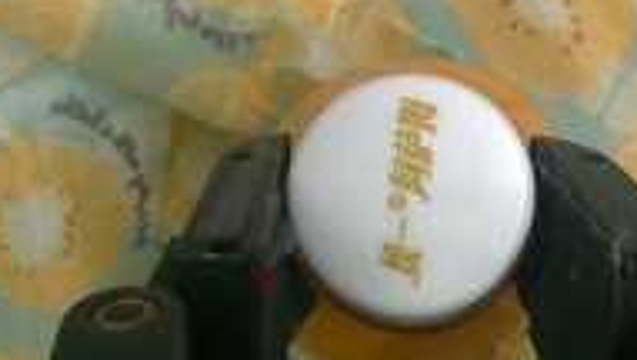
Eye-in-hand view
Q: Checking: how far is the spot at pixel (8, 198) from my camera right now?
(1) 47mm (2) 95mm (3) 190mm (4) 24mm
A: 3
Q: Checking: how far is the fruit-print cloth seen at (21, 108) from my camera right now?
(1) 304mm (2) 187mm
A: 2
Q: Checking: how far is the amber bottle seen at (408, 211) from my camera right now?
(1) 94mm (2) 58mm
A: 1
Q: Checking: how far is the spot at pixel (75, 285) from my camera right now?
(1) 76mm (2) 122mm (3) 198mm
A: 3
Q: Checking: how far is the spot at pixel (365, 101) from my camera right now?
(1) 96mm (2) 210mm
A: 1
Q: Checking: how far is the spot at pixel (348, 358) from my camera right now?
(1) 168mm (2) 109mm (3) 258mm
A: 2
